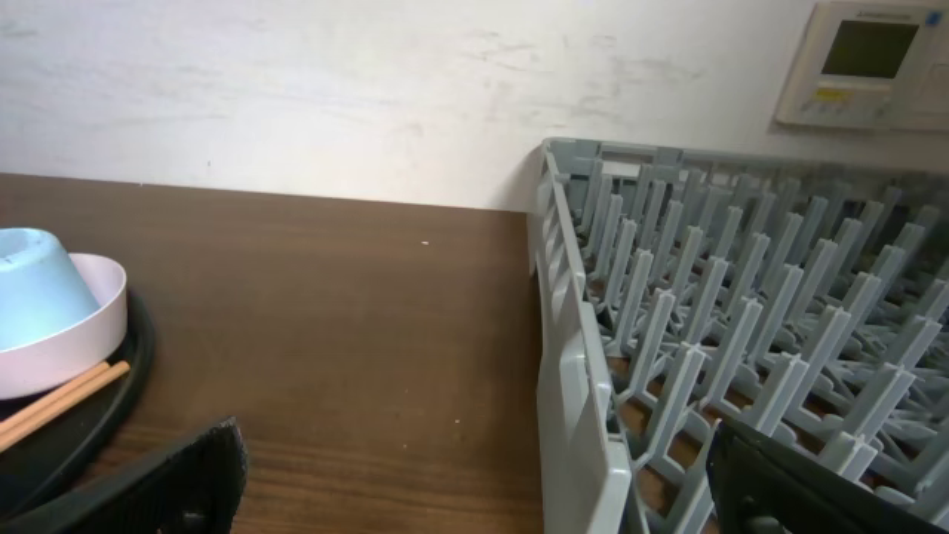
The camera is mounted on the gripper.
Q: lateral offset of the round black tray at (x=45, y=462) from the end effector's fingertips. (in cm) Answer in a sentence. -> Relative to the jaws, the side-to-side position of the round black tray at (x=45, y=462) is 24.3 centimetres to the left.
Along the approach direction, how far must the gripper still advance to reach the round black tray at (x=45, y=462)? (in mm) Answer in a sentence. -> The approach depth from the fingertips to the round black tray at (x=45, y=462) is about 127 millimetres.
